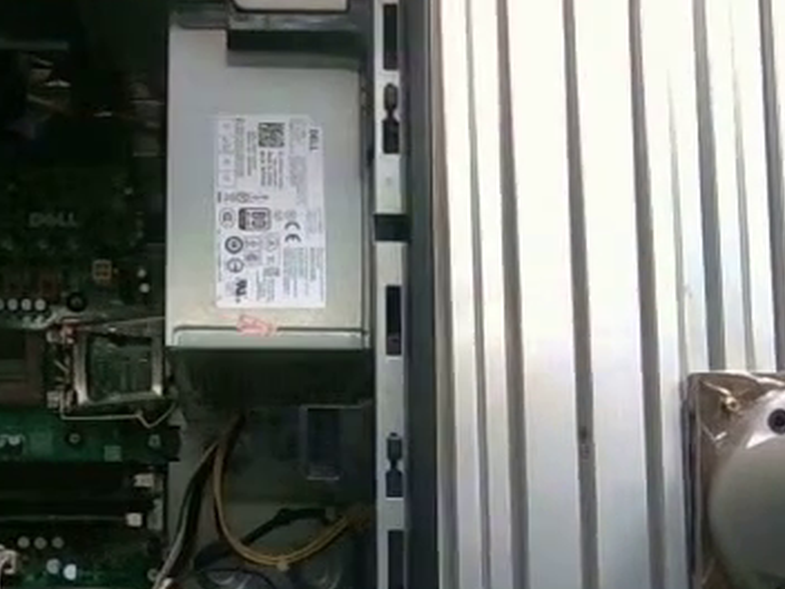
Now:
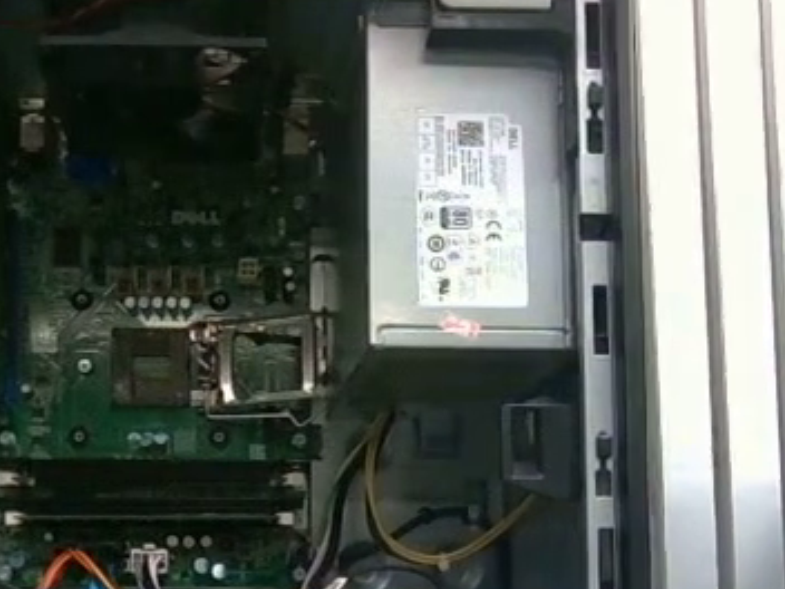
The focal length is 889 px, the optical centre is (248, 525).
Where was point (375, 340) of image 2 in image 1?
[171, 341]
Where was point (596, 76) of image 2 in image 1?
[393, 78]
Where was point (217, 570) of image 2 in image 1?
[69, 570]
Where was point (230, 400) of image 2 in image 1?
[84, 401]
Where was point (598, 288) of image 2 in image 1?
[392, 289]
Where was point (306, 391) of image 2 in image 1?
[156, 392]
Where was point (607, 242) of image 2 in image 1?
[402, 242]
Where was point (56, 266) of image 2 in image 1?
out of view
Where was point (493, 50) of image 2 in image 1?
[296, 51]
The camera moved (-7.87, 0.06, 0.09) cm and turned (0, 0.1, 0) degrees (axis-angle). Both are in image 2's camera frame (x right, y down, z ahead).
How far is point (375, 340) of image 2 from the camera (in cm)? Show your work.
In image 1: (171, 341)
Lens distortion: small
Without the rotation = (171, 341) rotated by (0, -0.1, 0) degrees = (169, 341)
Parallax in x = 169 - 375 = -206 px
Pixels from centre = 169 - 248 = -79 px
Depth = (focal length * move right - pixels from centre * move ahead) / parallax = (889 * (-7.87) - (-79) * 0.09) / (-206) = (-6996.43 - (-7.11)) / (-206) = -6989.32 / (-206) = 33.9 cm
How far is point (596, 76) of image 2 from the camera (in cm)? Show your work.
In image 1: (393, 78)
Lens distortion: small
Without the rotation = (393, 78) rotated by (0, -0.1, 0) degrees = (391, 78)
Parallax in x = 391 - 596 = -205 px
Pixels from centre = 391 - 248 = 143 px
Depth = (focal length * move right - pixels from centre * move ahead) / parallax = (889 * (-7.87) - 143 * 0.09) / (-205) = (-6996.43 - 12.87) / (-205) = -7009.3 / (-205) = 34.2 cm
